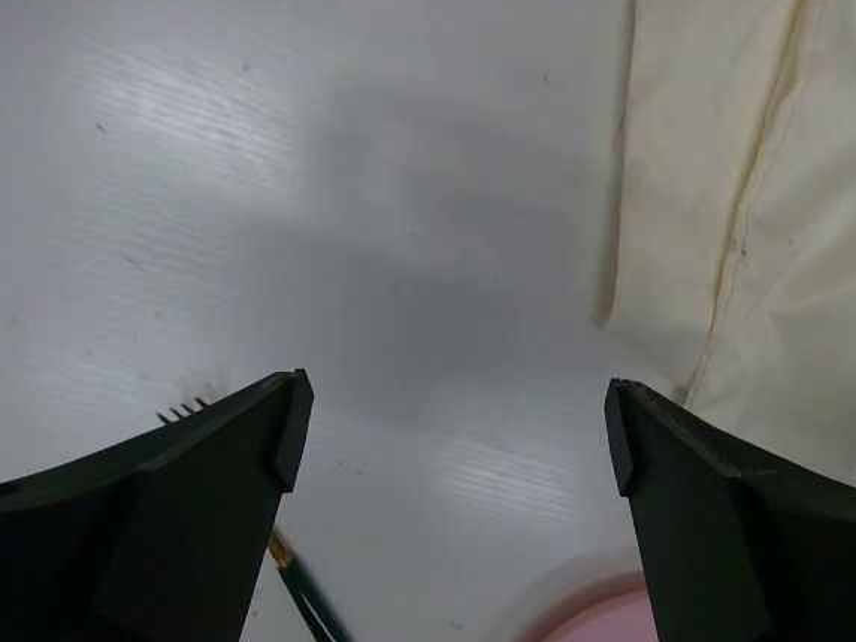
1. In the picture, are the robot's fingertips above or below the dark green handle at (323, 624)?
above
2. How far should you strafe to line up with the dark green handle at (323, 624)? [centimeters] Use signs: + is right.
-8
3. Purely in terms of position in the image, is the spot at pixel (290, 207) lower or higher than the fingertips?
higher
